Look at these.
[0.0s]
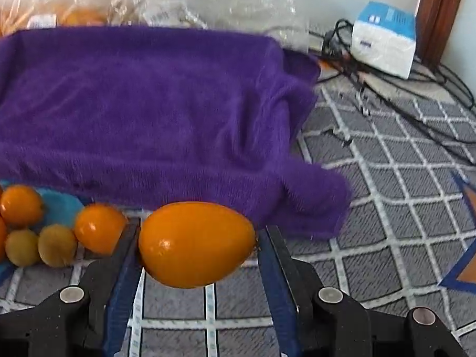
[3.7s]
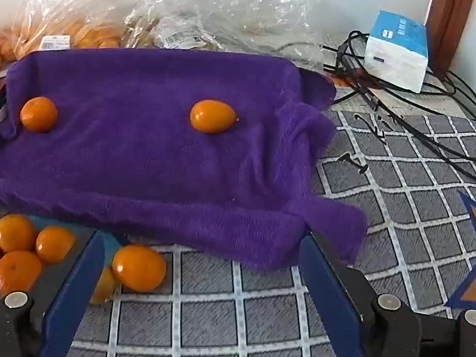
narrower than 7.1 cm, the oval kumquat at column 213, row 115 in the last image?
Yes.

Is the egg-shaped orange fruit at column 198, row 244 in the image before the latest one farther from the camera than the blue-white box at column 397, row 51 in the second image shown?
No.

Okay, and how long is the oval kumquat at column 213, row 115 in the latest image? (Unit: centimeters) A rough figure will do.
4

